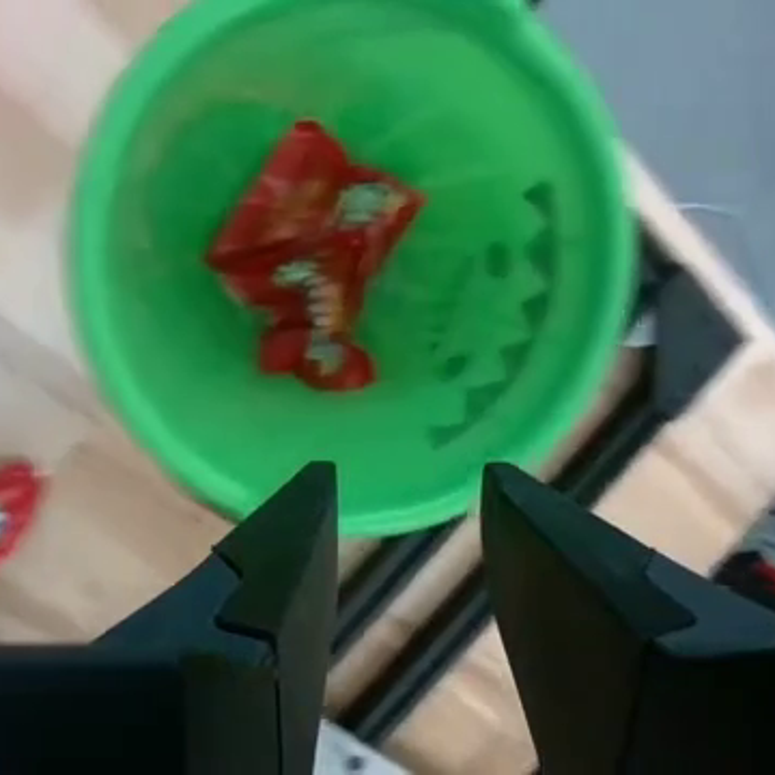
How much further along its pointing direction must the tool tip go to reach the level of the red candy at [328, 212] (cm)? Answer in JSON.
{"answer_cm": 22.1}
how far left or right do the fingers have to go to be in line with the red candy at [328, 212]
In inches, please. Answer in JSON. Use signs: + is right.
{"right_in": -1.0}
